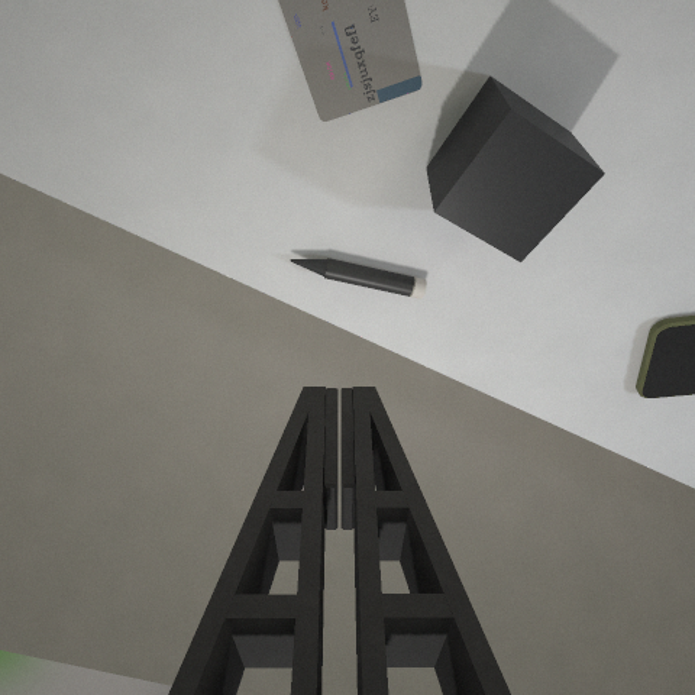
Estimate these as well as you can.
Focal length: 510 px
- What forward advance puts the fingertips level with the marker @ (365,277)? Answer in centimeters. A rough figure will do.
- Around 19 cm forward.
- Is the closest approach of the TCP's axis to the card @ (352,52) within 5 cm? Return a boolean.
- true
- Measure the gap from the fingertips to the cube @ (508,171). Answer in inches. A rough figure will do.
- roughly 7 in
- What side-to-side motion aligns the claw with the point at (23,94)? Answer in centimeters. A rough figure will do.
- Around 16 cm left.
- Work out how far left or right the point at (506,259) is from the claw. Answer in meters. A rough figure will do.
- My estimate is 0.10 m right.
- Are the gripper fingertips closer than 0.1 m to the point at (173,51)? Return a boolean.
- false
